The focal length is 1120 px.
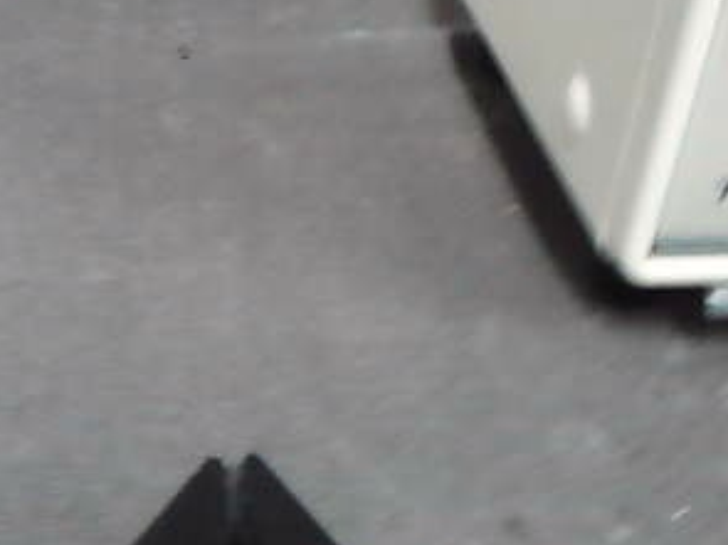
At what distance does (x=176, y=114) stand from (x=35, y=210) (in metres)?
0.08

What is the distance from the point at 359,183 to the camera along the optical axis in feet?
1.29

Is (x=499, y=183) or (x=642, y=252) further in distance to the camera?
(x=499, y=183)

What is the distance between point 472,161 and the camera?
1.347ft

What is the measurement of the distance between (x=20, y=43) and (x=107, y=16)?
0.04 m

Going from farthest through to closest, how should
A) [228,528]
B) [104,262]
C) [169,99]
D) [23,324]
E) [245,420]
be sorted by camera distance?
1. [169,99]
2. [104,262]
3. [23,324]
4. [245,420]
5. [228,528]

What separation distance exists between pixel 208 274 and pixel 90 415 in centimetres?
6.9

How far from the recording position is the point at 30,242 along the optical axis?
1.151 feet

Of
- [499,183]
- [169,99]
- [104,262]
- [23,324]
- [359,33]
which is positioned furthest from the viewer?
[359,33]

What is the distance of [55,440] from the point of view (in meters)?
0.28

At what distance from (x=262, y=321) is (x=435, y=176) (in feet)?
0.34

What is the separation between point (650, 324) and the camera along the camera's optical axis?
0.34 meters

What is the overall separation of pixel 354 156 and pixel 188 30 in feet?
0.41

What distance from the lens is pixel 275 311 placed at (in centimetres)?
33.4

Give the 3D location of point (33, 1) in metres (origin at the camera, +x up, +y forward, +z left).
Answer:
(0.125, 0.499, 0.152)

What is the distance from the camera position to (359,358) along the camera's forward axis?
1.048ft

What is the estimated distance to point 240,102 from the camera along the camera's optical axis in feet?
1.43

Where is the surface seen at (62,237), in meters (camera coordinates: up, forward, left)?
(0.011, 0.355, 0.097)

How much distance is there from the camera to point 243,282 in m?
0.34

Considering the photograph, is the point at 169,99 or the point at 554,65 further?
the point at 169,99

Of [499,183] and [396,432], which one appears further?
[499,183]

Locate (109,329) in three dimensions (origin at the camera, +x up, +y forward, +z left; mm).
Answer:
(-17, 321, 74)

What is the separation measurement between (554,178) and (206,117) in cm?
13.1
